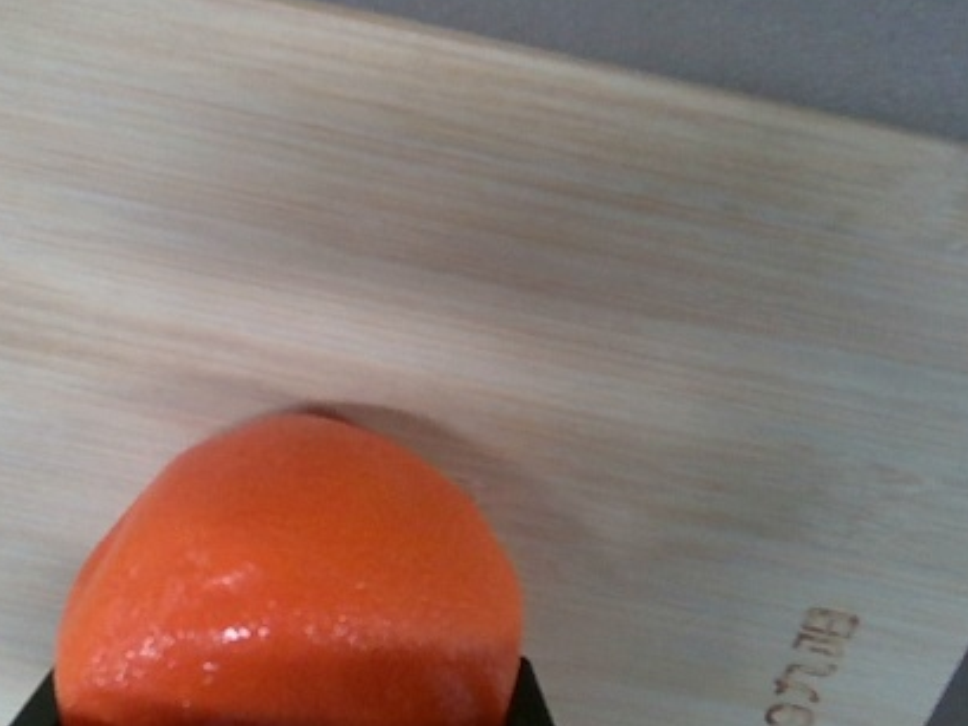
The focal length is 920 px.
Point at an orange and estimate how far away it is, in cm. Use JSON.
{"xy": [289, 637], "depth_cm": 12.0}
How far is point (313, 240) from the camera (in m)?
0.153
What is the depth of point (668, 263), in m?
0.150
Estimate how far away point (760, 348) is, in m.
0.154
